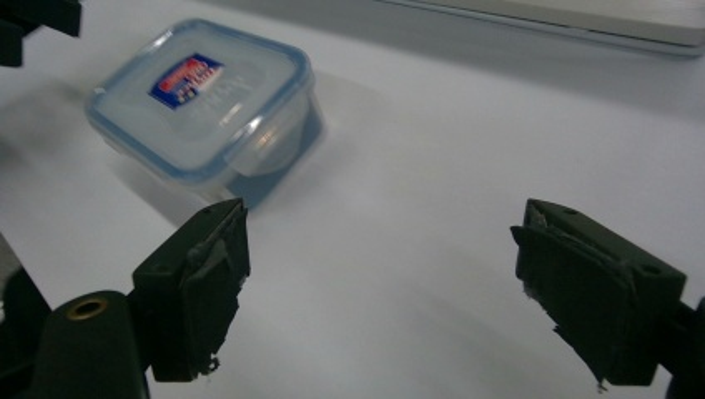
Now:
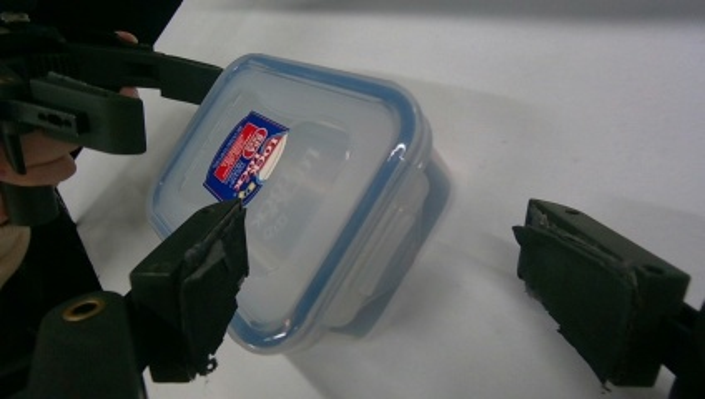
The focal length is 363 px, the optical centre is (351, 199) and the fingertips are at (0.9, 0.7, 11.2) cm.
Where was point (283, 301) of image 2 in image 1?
[201, 159]
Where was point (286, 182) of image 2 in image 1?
[218, 92]
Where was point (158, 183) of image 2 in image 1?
[101, 91]
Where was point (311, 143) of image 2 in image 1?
[239, 73]
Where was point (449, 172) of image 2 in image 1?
[322, 115]
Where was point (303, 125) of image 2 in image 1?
[234, 64]
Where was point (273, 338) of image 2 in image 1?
[191, 175]
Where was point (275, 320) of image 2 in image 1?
[194, 167]
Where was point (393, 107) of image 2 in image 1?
[294, 60]
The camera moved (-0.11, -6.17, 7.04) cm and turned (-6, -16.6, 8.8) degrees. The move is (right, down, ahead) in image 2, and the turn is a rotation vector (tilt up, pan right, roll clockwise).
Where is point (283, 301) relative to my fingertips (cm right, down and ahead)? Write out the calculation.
In image 1: (201, 159)
Lens distortion: small
With the camera's turn undone = (201, 159) rotated by (6, 16.6, -8.8) degrees = (306, 139)
Disparity in y = 139 - 301 = -162 px
Pixels from centre = 139 - 199 = -60 px
Depth = (focal length * move down - pixels from centre * move ahead) / disparity = (363 * (-6.17) - (-60) * 7.04) / (-162) = (-2239.71 - (-422.4)) / (-162) = -1817.31 / (-162) = 11.2 cm
Right of the camera = (x - centre x) * depth / focal length = (283 - 351) * 11.2 / 363 = -2.1 cm
Down from the camera = (y - centre y) * depth / focal length = (301 - 199) * 11.2 / 363 = 3.1 cm
Offset = (right, down, depth) - fingertips = (-2.1, 3.1, 11.2) - (0.9, 0.7, 11.2) = (-3.0, 2.4, 0.0) cm
Between the fingers? no
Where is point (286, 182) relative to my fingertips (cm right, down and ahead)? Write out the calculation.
In image 1: (218, 92)
Lens distortion: small
With the camera's turn undone = (218, 92) rotated by (6, 16.6, -8.8) degrees = (309, 71)
Disparity in y = 71 - 182 = -111 px
Pixels from centre = 71 - 199 = -128 px
Depth = (focal length * move down - pixels from centre * move ahead) / disparity = (363 * (-6.17) - (-128) * 7.04) / (-111) = (-2239.71 - (-901.12)) / (-111) = -1338.59 / (-111) = 12.1 cm
Right of the camera = (x - centre x) * depth / focal length = (286 - 351) * 12.1 / 363 = -2.2 cm
Down from the camera = (y - centre y) * depth / focal length = (182 - 199) * 12.1 / 363 = -0.6 cm
Offset = (right, down, depth) - fingertips = (-2.2, -0.6, 12.1) - (0.9, 0.7, 11.2) = (-3.1, -1.3, 0.9) cm
Between the fingers? maybe
